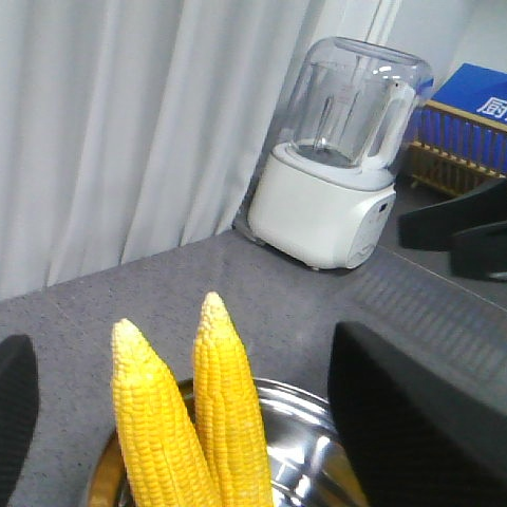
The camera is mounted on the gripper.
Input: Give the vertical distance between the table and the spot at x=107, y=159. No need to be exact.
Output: around 7 in
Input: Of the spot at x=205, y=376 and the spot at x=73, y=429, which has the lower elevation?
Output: the spot at x=73, y=429
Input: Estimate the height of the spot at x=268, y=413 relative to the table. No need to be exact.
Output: around 5 in
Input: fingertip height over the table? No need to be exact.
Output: around 13 in
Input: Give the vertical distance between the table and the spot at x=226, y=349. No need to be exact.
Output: around 7 in
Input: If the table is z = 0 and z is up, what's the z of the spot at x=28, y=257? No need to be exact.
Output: around 2 in
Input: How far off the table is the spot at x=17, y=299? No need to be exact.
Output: around 0 in
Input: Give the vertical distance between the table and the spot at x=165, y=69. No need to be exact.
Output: around 11 in
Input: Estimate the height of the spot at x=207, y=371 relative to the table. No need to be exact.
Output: around 7 in
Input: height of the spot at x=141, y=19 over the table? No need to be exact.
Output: around 14 in
